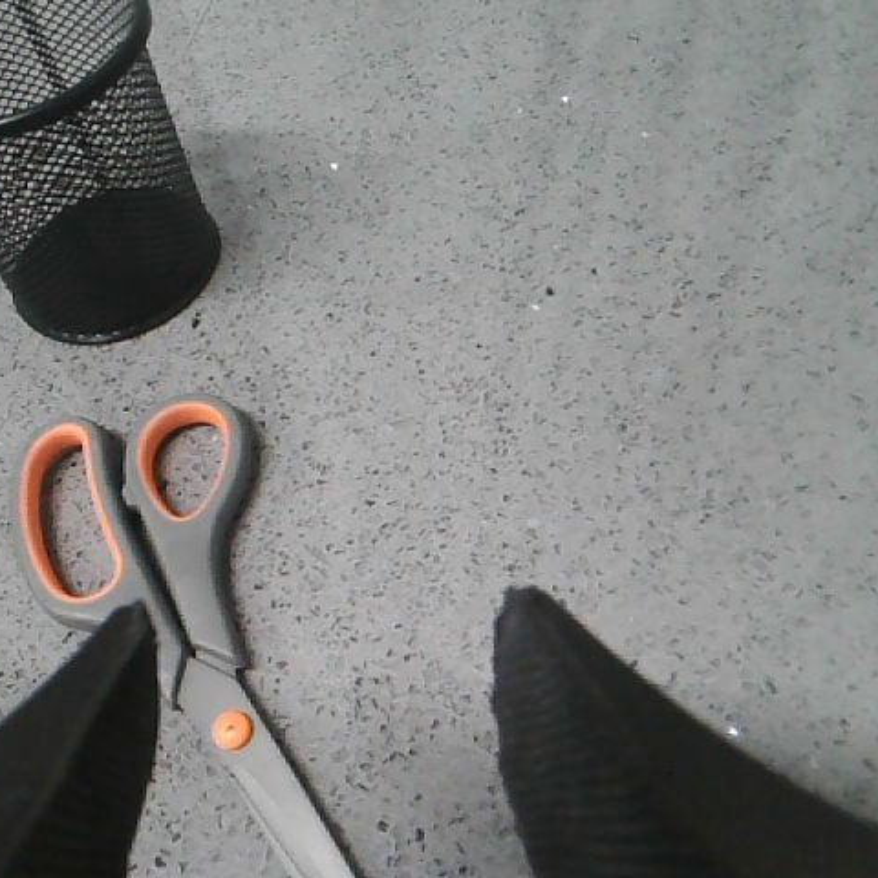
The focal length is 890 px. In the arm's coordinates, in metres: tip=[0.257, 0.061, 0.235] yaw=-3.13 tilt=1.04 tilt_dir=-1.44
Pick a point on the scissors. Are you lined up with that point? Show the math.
Scissors: pixel (160, 549)
Going straight down, the gripper lands at: (448, 866)
Offset right in the image ≈ -0.073 m
Offset up in the image ≈ 0.086 m
Image right, in the arm's axes = (cos(yaw), sin(yaw)) = (cos(-3.13), sin(-3.13)) = (-1.000, -0.012)
Image up, in the arm's axes = (-sin(yaw), cos(yaw)) = (0.012, -1.000)
Move = offset right · image right + offset up · image up = -0.073 · (-1.000, -0.012) + 0.086 · (0.012, -1.000) = (0.074, -0.085) m
New position = tip + move = (0.257, 0.061) + (0.074, -0.085) = (0.331, -0.024) m
Length of the move = √(0.074² + (-0.085)²) = 0.113 m
Lined up (within 0.02 m)? 0.113 ≥ 0.02, so no
